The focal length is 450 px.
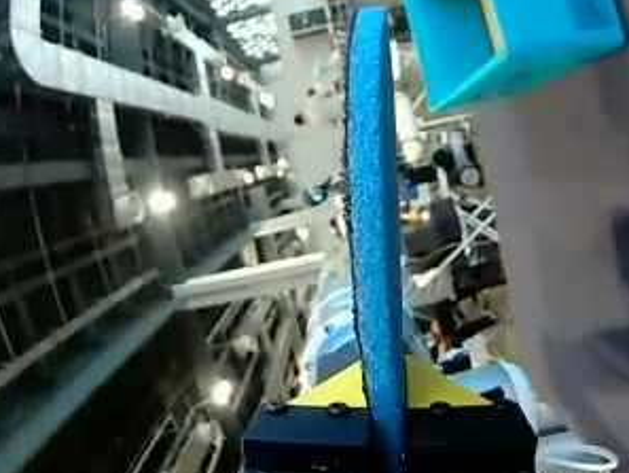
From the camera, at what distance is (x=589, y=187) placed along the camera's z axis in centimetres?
49.3

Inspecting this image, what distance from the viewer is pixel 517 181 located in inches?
29.93

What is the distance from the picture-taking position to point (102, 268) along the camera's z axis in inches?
217.49

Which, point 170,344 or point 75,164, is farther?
point 170,344

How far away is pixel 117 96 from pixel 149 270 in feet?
8.511

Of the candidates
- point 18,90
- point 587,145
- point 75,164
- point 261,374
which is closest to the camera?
point 587,145

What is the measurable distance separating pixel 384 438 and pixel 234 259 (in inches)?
302.38

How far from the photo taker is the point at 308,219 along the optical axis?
7.031 meters

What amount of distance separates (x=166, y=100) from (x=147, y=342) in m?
3.715

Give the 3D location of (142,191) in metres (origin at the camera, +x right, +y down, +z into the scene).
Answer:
(-2.636, -0.620, 6.445)

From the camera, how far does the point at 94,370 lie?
181.59 inches

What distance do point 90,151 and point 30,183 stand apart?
3.955ft

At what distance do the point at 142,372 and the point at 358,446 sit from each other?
6.254 metres

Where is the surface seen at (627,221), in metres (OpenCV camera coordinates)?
(0.355, -0.010, 0.420)

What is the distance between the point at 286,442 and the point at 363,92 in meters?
0.066

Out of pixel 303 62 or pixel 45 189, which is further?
pixel 303 62

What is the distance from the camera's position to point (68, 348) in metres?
4.634

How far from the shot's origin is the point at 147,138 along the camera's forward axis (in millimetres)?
6508

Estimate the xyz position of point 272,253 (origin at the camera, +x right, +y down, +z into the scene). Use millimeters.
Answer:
(-733, 295, 7686)

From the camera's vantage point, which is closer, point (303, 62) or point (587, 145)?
point (587, 145)

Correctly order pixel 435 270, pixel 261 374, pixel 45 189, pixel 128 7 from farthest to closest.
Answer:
pixel 261 374
pixel 128 7
pixel 45 189
pixel 435 270

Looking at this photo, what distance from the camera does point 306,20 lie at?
6592mm

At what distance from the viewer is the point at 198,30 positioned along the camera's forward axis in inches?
281.59
